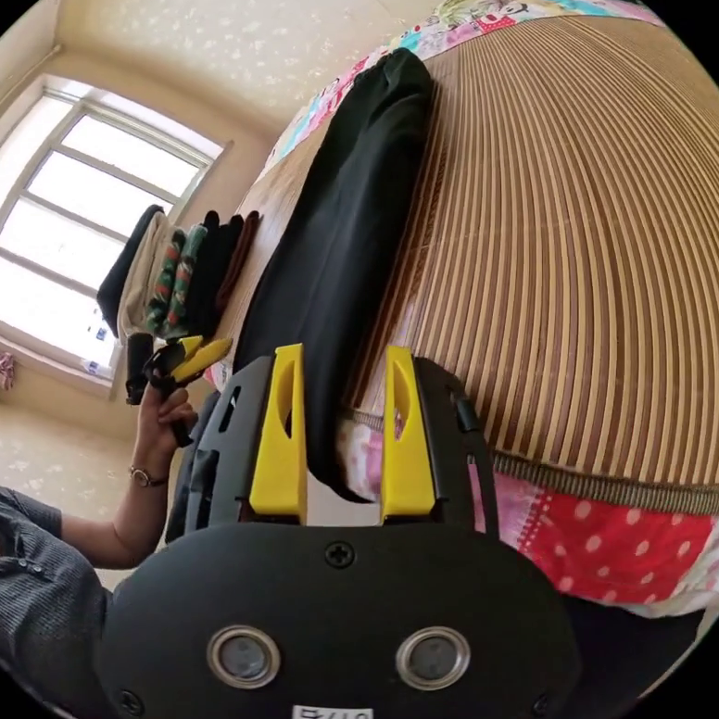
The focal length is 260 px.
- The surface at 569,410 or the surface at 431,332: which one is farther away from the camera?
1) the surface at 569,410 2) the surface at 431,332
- 2
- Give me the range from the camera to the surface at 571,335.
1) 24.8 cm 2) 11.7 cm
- 2
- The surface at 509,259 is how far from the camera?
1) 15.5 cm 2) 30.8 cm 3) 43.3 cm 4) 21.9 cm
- 1
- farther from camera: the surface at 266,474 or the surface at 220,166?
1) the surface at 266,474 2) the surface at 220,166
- 2
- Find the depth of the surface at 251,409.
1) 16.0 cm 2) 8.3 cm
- 2
